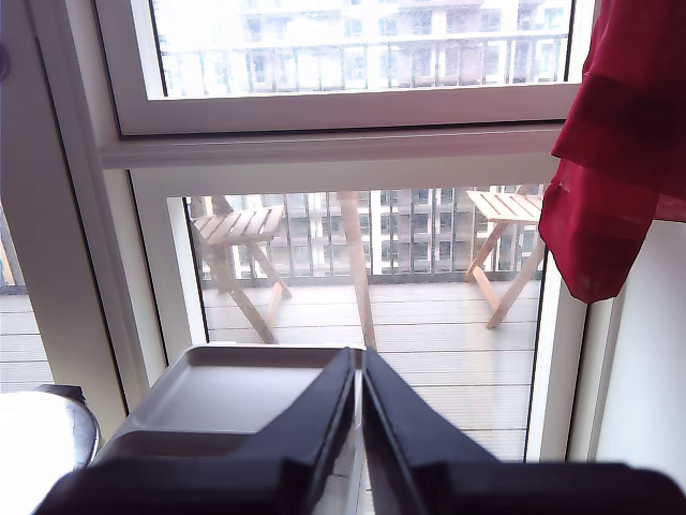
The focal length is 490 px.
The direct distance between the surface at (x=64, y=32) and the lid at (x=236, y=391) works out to 485 mm.
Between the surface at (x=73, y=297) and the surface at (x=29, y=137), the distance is 230 mm.
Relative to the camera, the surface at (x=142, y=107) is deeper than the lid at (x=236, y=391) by 91 mm.
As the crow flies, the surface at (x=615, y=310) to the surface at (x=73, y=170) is 780 mm.
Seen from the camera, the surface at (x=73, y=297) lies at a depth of 720 mm.
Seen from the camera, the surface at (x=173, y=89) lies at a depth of 677 mm.
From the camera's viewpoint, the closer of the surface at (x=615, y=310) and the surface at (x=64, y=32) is the surface at (x=64, y=32).
